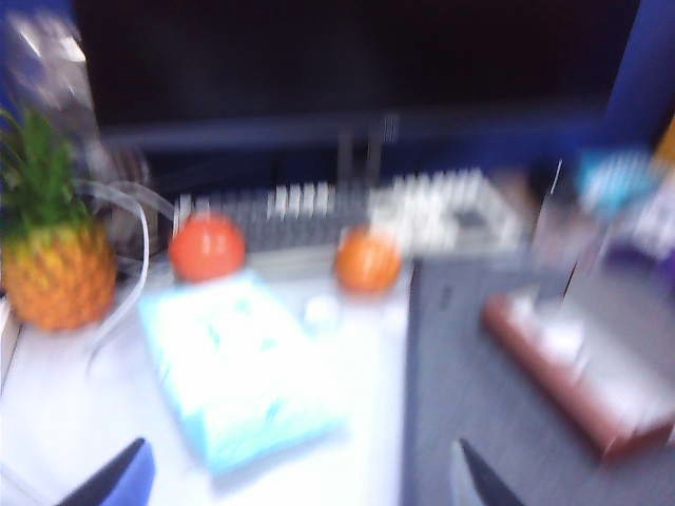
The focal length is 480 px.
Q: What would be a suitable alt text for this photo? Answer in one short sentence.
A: A blurry view of a cluttered desk with a pineapple, a red round object, an orange one and a light blue and white package in front of a dark screen.
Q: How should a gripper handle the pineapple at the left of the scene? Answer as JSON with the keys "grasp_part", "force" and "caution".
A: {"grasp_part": "the body, below the leaves", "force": "gentle but firm", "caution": "avoid snagging the white cable beside it"}
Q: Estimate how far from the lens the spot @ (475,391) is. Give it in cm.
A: 40.1
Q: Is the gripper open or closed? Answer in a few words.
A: It is open.
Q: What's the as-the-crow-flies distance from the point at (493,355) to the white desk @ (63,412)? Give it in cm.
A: 37.6
